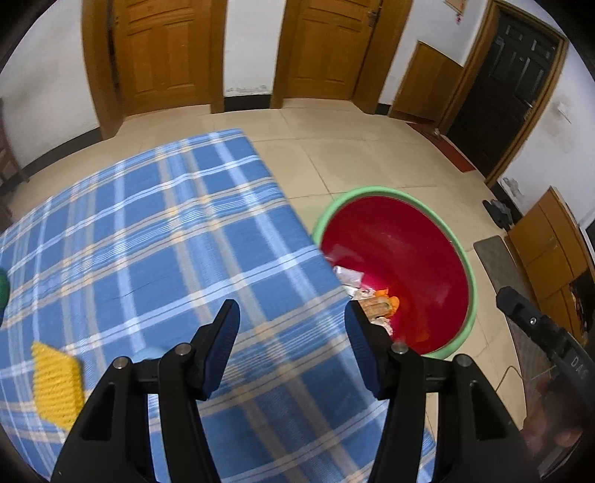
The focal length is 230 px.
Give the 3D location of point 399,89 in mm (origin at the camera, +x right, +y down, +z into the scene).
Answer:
(965, -1446, 1579)

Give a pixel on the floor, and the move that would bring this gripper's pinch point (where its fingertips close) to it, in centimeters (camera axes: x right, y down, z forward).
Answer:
[372, 149], offset (53.2, -69.7, 126.9)

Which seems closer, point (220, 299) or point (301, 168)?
point (220, 299)

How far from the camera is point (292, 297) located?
18.9 centimetres

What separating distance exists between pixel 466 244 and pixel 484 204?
2.290ft

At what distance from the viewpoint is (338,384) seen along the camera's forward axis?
0.500 feet

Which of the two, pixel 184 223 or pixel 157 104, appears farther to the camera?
pixel 157 104

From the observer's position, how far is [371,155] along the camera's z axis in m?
1.34

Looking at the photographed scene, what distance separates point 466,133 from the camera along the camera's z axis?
1.74 m

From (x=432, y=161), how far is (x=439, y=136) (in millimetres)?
663

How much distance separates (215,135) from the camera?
0.31 metres

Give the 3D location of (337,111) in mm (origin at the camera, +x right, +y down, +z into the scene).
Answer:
(366, -1140, 1669)

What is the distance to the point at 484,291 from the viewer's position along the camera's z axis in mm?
887

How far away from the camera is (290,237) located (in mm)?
221

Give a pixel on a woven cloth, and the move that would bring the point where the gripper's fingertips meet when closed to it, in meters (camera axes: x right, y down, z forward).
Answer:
(156,238), offset (-0.138, -0.042, 0.069)

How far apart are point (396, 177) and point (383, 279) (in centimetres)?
103.0

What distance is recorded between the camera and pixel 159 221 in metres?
0.21

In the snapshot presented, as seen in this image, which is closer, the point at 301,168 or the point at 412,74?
the point at 301,168

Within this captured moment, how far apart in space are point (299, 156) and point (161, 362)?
1.27 metres
